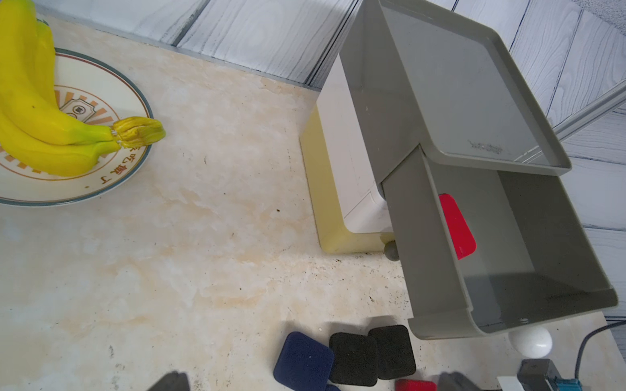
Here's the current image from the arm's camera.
What depth does the camera see the spot at pixel (150,228) at?
[a] 20.2 centimetres
[b] 13.7 centimetres
[c] 44.2 centimetres
[d] 29.9 centimetres
d
Estimate the camera's range to the spot at pixel (287,144).
[a] 9.7 centimetres
[b] 44.0 centimetres
[c] 4.5 centimetres
[d] 20.6 centimetres
b
I'm wondering how far the spot at pixel (529,344) is from the spot at pixel (238,341).
[a] 44.1 centimetres
[b] 27.0 centimetres
b
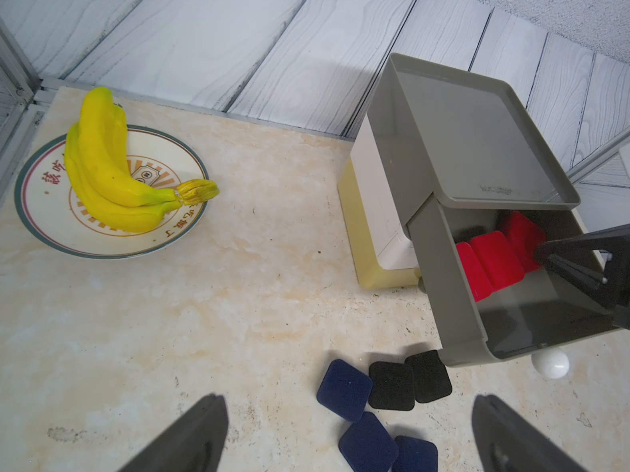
What depth does the camera see the spot at pixel (488,432) at?
[a] 11.8 centimetres
[b] 19.7 centimetres
[c] 7.1 centimetres
c
Estimate the camera's range to the spot at pixel (71,212).
[a] 59.5 centimetres
[b] 168.6 centimetres
[c] 35.4 centimetres
[d] 100.2 centimetres
c
I'm wondering how far the spot at pixel (488,432) is from the spot at pixel (598,429).
[a] 8.3 centimetres
[b] 57.7 centimetres
[c] 30.3 centimetres
[d] 15.9 centimetres
b
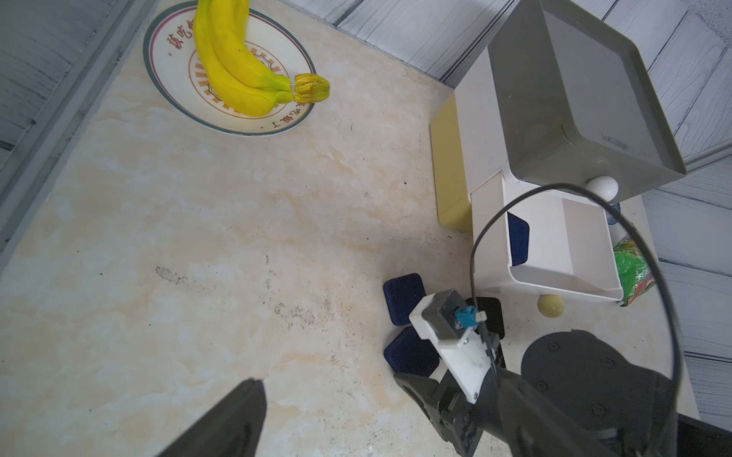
What depth does the camera see the spot at pixel (551,353) at?
[a] 9.2 centimetres
[b] 15.9 centimetres
b
Estimate the camera's range to the spot at pixel (105,50).
[a] 10.7 centimetres
[b] 30.7 centimetres
[c] 51.9 centimetres
[d] 18.1 centimetres
b
I'm wondering how far the spot at pixel (123,382) is from the spot at pixel (551,353).
[a] 34.9 centimetres
[b] 19.5 centimetres
[c] 112.1 centimetres
[d] 62.6 centimetres
a
